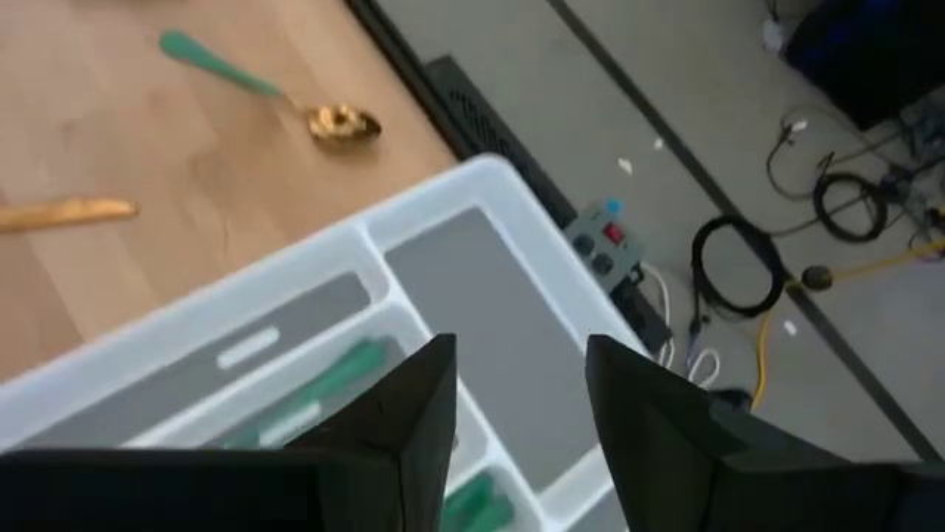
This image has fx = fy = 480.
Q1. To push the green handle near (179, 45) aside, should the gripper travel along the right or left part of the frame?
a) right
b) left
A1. b

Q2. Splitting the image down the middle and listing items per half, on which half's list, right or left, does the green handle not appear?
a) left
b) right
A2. b

